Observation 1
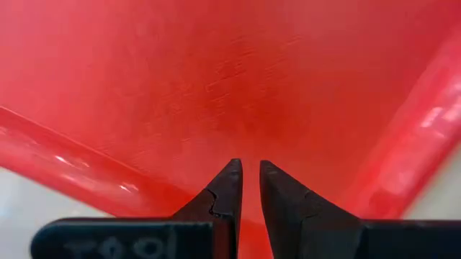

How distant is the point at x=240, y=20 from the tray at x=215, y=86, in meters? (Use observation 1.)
0.036 m

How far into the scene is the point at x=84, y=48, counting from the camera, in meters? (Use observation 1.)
0.127 m

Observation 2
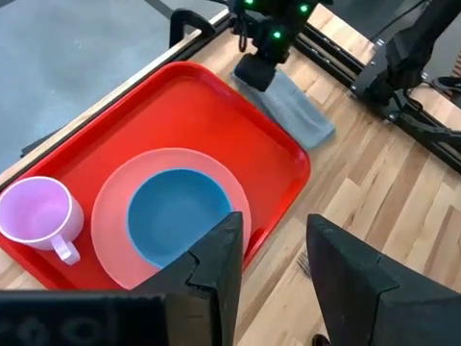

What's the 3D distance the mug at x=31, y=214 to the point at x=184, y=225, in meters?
0.218 m

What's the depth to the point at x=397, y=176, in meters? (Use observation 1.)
0.141 m

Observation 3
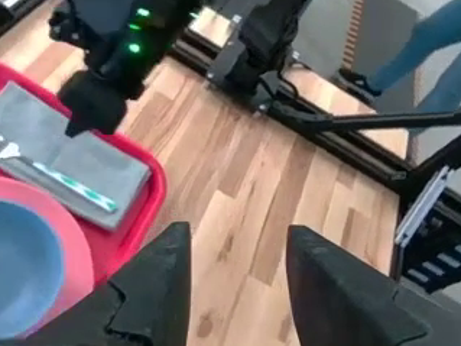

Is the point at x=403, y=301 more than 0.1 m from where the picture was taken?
no

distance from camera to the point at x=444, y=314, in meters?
0.068 m

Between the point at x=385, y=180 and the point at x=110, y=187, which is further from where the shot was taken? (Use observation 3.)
the point at x=385, y=180

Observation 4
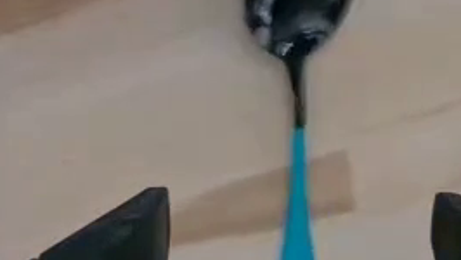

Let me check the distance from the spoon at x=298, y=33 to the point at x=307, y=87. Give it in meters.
0.026 m

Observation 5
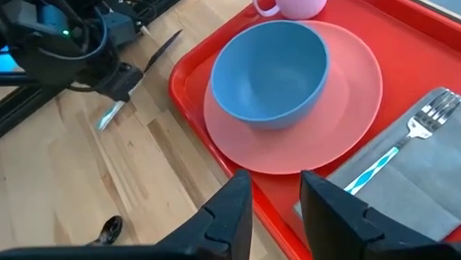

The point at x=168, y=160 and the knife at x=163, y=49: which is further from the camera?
the knife at x=163, y=49

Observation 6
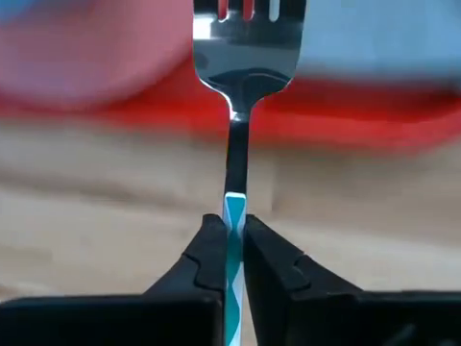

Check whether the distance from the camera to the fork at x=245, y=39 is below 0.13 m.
yes

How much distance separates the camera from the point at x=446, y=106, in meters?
0.180 m

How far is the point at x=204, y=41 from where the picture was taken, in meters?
0.097 m

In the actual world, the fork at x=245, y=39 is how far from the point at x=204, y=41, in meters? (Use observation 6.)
0.013 m

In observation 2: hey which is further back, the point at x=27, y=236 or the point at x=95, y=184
the point at x=95, y=184

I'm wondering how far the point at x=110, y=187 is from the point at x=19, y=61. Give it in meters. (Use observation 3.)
0.257 m

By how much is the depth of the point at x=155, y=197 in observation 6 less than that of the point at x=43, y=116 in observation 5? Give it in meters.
0.384 m

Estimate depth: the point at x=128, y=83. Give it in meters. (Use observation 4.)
0.186 m

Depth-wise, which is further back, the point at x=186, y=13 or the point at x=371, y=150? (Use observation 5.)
the point at x=186, y=13

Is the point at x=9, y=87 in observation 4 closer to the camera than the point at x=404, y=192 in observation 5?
yes

